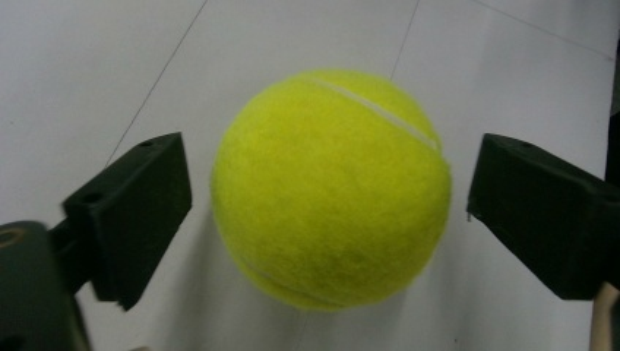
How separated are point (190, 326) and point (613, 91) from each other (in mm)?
226

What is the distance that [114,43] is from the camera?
0.13 meters

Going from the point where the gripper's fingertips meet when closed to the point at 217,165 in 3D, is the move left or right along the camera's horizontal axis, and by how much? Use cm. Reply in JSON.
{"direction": "left", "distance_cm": 2.7}

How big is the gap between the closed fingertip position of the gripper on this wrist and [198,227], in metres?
0.05

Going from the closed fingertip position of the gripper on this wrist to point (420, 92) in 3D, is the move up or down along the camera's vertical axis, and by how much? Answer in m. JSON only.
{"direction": "up", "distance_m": 0.033}

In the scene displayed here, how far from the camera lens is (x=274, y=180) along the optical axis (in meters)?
0.06

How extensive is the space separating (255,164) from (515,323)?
0.12 meters

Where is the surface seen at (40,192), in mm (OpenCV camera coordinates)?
(-97, 6, 113)

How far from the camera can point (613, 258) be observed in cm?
6.0

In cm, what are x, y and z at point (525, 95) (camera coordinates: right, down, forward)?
(10.5, -3.9, 15.3)

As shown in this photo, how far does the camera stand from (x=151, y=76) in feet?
0.43

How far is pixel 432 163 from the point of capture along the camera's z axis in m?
0.07

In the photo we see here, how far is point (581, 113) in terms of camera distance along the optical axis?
0.15 m

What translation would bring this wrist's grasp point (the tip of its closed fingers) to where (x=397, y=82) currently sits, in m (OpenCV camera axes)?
(0.035, -0.038, 0.037)

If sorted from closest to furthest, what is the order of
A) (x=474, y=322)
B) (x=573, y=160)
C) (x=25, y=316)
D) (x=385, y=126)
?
(x=25, y=316)
(x=385, y=126)
(x=474, y=322)
(x=573, y=160)

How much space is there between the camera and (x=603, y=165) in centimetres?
14.7

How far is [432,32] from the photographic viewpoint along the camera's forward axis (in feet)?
0.51

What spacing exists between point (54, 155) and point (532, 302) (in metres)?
0.19

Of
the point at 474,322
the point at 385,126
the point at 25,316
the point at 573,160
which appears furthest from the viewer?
the point at 573,160

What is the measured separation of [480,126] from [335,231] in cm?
11.5

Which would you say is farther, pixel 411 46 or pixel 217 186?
pixel 411 46

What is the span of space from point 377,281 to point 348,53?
111 mm

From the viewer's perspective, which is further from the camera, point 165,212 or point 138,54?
point 138,54

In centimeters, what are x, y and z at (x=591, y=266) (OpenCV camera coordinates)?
(5.5, 1.8, 6.1)

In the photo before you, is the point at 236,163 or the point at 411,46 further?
the point at 411,46

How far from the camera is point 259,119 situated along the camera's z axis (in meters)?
0.07

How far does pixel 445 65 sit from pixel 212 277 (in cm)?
13.9
